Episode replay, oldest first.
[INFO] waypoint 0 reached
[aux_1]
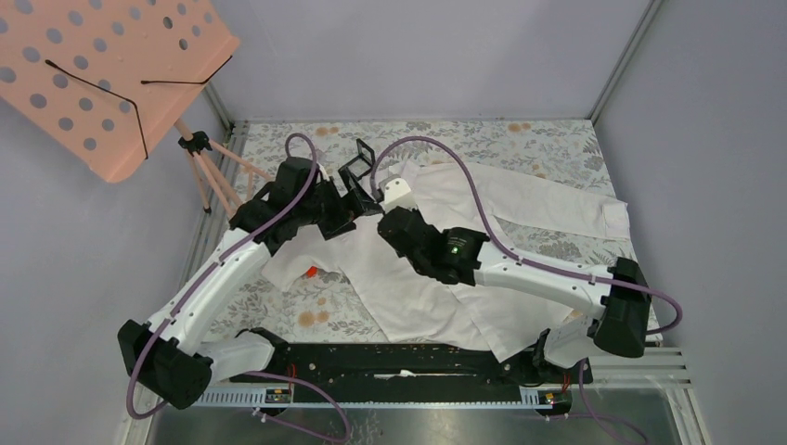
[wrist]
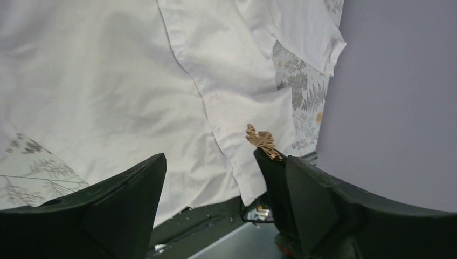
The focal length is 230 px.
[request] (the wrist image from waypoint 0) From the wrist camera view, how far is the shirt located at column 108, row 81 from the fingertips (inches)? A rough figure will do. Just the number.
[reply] 9
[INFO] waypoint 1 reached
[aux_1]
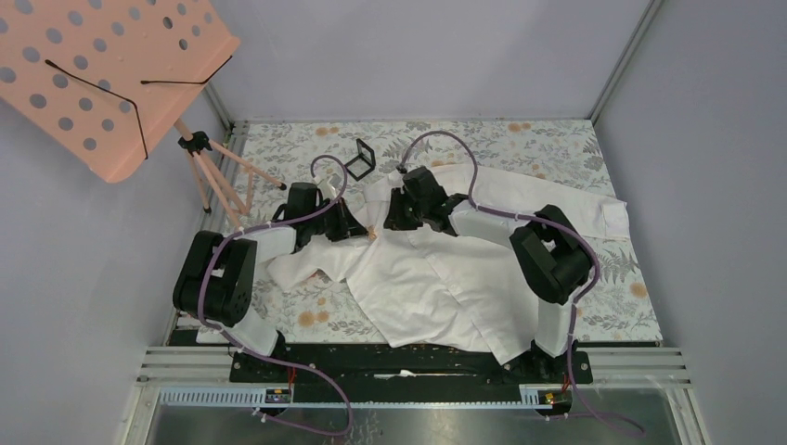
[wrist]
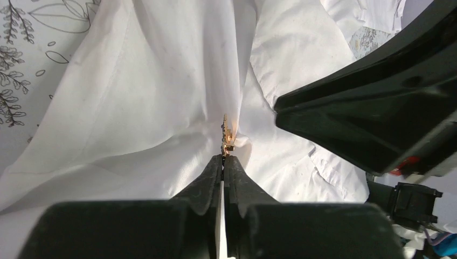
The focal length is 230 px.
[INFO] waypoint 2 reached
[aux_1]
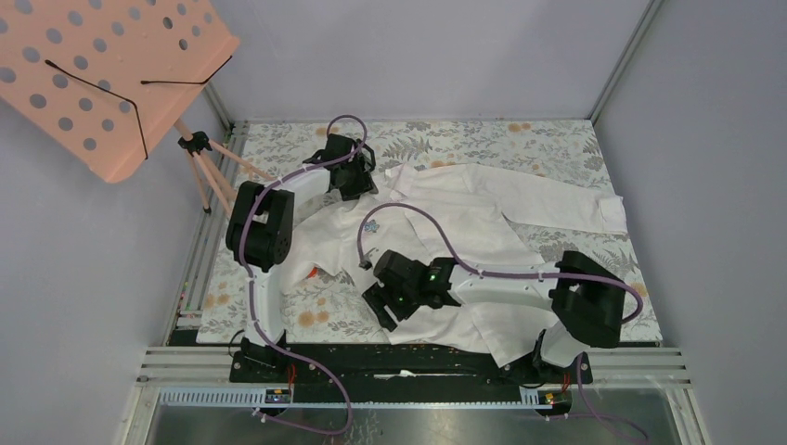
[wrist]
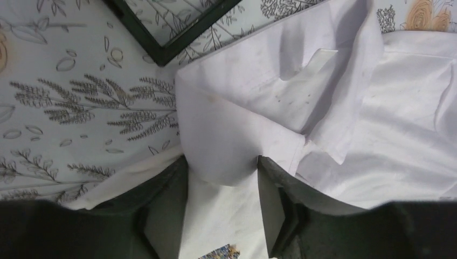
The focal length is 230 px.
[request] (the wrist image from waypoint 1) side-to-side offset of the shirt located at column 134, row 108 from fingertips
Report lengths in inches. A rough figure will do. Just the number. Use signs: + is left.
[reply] +2
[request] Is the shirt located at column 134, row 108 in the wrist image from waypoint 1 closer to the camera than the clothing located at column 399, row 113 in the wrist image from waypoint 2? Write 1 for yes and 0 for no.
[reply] 1
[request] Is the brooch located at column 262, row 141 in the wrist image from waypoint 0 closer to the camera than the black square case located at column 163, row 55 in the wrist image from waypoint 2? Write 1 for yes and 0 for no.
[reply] 0
